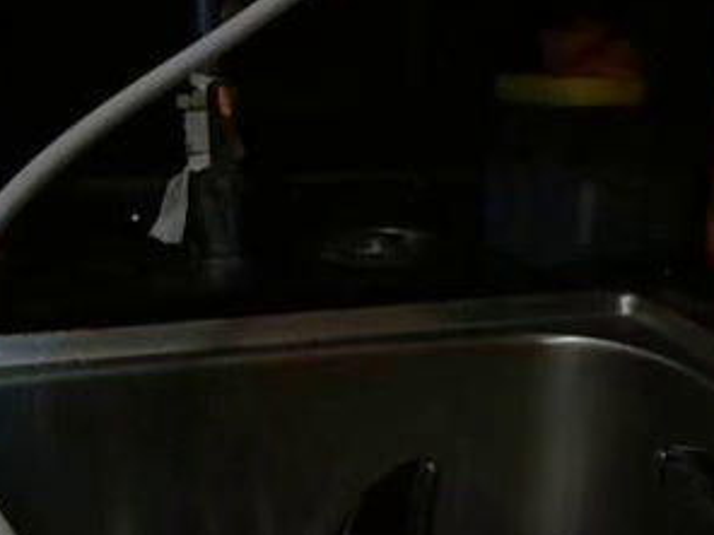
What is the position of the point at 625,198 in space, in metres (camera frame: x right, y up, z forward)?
(0.178, 0.046, 0.635)

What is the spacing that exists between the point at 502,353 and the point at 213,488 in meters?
0.177

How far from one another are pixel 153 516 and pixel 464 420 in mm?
180

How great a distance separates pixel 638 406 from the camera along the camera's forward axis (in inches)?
20.78

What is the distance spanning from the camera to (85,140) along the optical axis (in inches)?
17.78

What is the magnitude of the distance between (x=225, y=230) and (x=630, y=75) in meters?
0.260

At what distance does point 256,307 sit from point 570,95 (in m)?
0.225

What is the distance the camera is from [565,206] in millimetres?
634

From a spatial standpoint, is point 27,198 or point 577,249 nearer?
point 27,198

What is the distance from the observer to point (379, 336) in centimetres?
54.6

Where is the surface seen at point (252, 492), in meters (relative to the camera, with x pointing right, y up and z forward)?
(-0.057, -0.125, 0.542)

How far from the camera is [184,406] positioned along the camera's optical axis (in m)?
0.524

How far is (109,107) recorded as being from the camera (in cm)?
45.2

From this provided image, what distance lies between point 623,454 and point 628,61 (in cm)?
23.3

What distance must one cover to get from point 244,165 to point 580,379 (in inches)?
9.10

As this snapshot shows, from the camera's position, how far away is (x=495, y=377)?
21.95 inches

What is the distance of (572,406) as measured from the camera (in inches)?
22.06

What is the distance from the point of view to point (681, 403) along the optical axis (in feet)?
1.624

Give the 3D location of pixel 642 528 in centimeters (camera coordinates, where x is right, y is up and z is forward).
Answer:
(16.1, -14.7, 52.7)

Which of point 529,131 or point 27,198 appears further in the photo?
point 529,131
